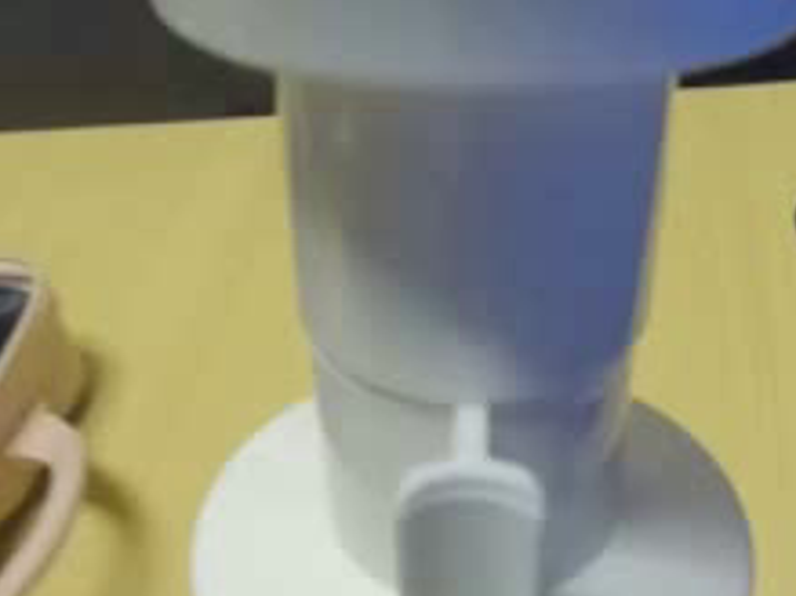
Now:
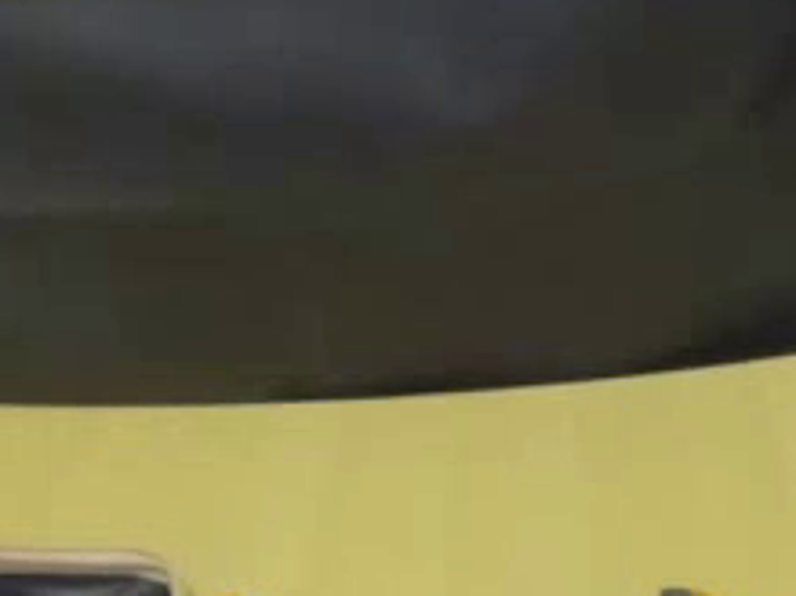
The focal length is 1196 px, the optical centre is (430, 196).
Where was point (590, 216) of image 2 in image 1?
out of view
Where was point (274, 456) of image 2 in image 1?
[211, 172]
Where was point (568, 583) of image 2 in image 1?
hidden
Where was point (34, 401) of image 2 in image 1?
[0, 124]
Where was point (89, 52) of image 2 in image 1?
out of view
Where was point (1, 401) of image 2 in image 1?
out of view
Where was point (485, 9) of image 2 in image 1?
out of view
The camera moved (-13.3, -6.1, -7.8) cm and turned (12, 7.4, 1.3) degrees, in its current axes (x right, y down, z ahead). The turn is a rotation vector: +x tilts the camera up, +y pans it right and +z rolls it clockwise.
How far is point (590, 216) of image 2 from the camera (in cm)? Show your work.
Match in image 1: out of view, so can't triangulate
Depth by eye ~ 79.8 cm
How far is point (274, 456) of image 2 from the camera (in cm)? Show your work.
Match in image 1: (211, 172)
Lens distortion: too large to triangulate
Depth by eye ~ 82.7 cm
